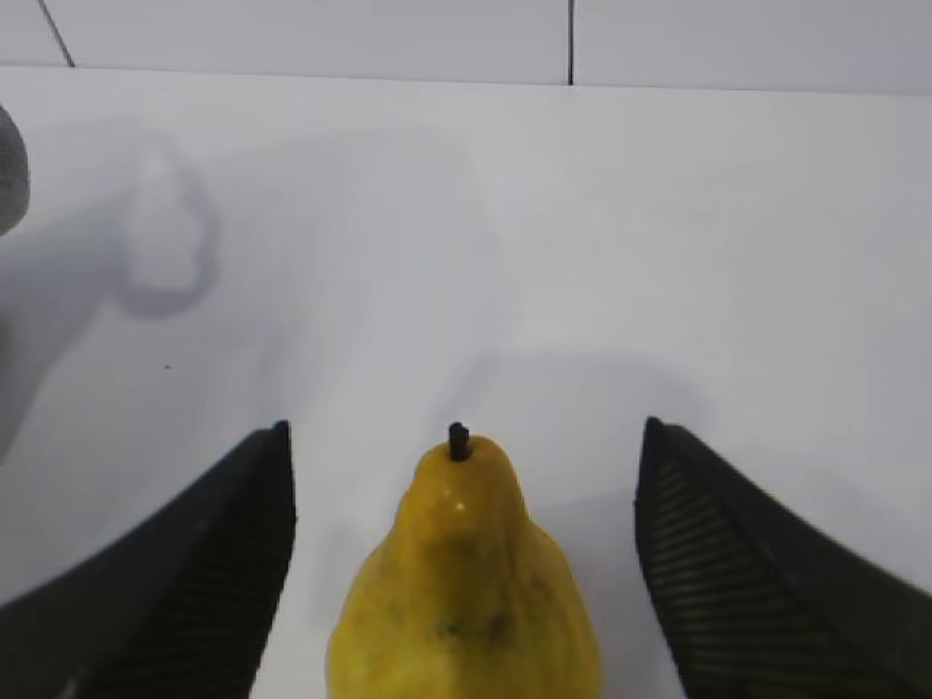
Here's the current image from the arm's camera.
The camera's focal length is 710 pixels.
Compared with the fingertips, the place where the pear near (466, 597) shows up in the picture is lower.
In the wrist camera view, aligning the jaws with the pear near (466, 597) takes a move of 0 cm right and 4 cm down.
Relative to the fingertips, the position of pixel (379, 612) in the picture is lower.
